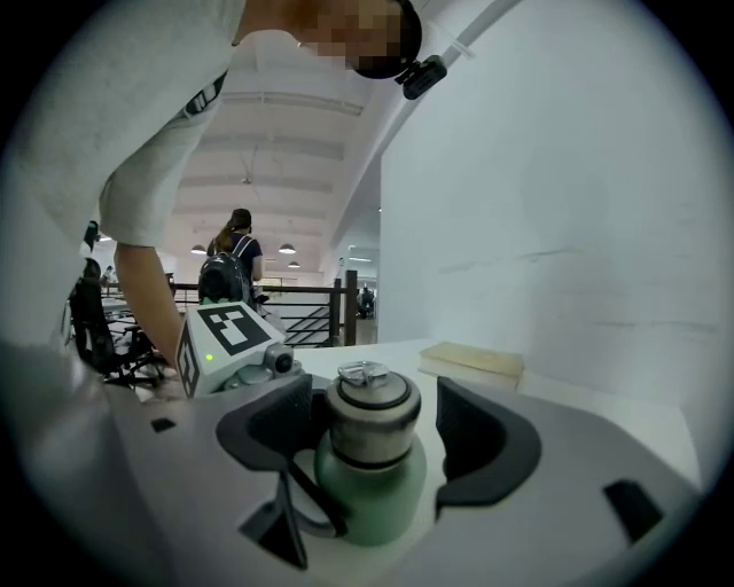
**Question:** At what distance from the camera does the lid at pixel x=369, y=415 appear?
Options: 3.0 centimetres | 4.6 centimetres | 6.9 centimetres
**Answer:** 6.9 centimetres

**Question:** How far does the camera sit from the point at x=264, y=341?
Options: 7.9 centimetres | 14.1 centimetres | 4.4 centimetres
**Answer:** 14.1 centimetres

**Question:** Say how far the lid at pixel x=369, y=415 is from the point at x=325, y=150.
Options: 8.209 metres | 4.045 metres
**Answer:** 4.045 metres

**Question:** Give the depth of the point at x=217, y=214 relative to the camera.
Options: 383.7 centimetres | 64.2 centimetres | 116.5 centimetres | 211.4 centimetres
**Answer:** 383.7 centimetres

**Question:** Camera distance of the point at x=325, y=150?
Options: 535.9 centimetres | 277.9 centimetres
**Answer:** 277.9 centimetres

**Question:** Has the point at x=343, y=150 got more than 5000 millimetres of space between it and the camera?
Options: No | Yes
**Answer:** No

